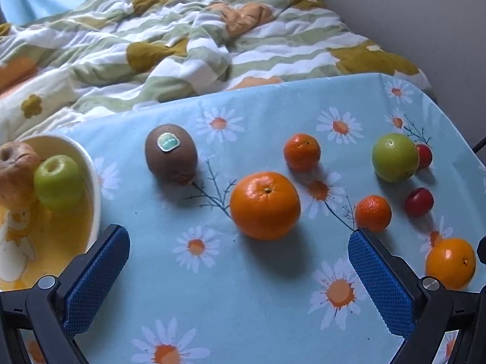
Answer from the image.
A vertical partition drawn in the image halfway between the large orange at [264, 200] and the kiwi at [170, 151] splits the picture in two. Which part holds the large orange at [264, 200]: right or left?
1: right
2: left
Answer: 1
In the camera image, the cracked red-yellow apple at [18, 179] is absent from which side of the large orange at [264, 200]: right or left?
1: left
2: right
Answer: 2
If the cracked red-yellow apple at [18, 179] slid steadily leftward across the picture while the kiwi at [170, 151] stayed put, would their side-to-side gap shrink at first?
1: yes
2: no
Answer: 2
